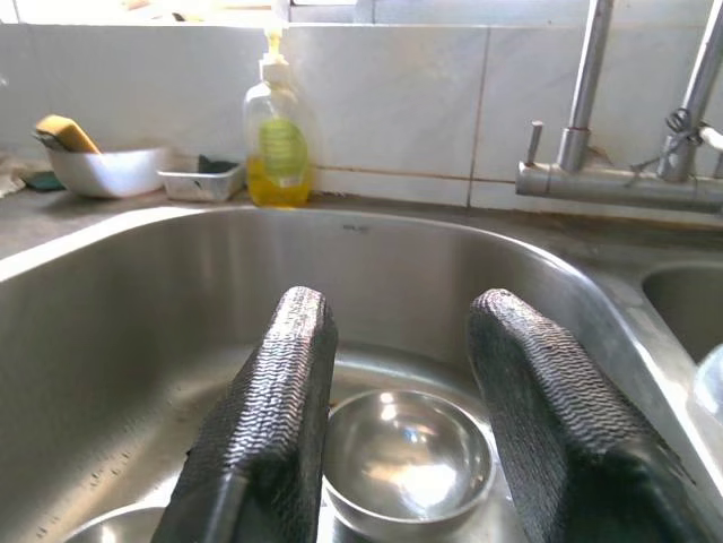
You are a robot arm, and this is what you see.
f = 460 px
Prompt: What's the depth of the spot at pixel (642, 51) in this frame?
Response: 16.7 in

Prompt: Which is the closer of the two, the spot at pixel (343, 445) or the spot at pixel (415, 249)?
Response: the spot at pixel (343, 445)

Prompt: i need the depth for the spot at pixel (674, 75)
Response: 16.7 in

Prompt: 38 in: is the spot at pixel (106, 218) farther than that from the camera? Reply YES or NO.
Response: NO

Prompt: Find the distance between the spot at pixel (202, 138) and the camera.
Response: 22.4 in

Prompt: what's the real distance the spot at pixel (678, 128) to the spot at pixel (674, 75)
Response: 4.3 in

